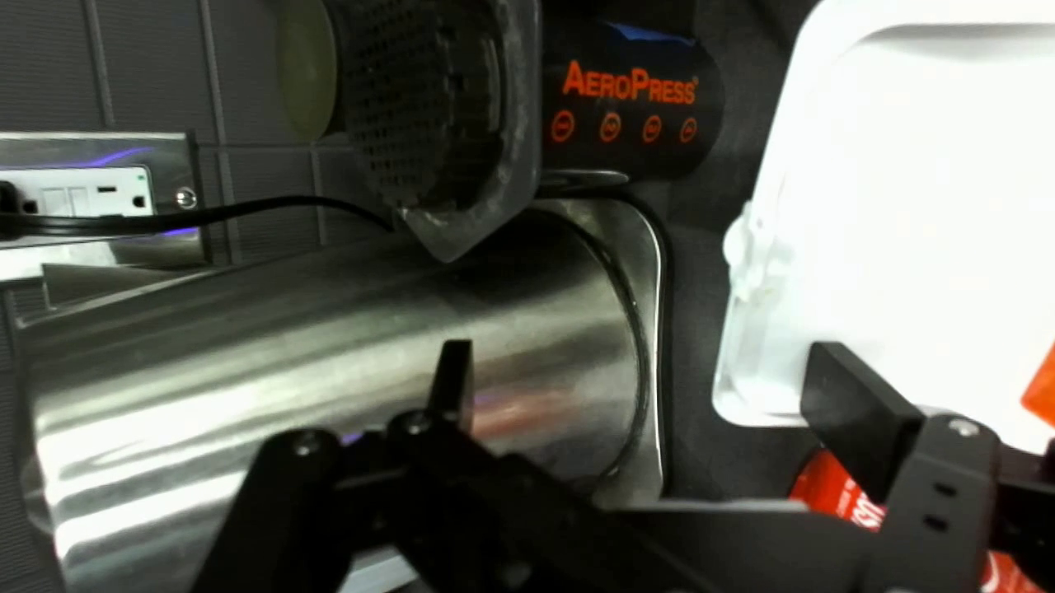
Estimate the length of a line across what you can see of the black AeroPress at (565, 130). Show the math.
Physical size ≈ 17.8 cm
Edge pixels: (295, 130), (718, 130)
Apparent size = 718 − 295 = 423 px
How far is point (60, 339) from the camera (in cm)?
18.8
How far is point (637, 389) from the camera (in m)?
0.28
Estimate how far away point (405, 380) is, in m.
0.23
